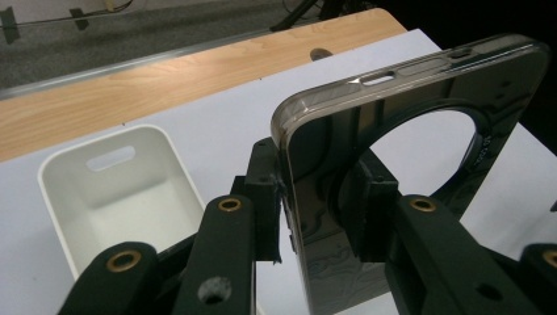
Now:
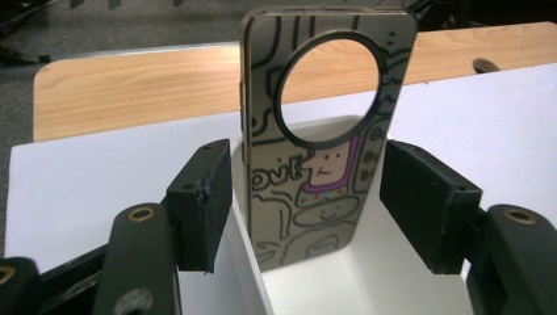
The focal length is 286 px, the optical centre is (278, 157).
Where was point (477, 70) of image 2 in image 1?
[315, 57]
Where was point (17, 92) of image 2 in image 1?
out of view
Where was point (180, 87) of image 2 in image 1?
[49, 120]
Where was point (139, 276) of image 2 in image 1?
on the gripper
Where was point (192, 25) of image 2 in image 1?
[102, 47]
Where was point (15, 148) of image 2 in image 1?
out of view
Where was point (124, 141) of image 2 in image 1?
out of view
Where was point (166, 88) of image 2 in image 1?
[36, 124]
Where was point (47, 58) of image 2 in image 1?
out of view
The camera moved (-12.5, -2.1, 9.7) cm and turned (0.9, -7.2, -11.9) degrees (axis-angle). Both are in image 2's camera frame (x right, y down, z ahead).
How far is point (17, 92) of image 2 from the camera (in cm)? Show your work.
Same point in image 1: out of view, so can't triangulate
Estimated depth ≈ 96.4 cm
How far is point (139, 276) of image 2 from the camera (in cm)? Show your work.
Same point in image 1: it moves with the camera, so can't triangulate
Estimated depth ≈ 5.1 cm
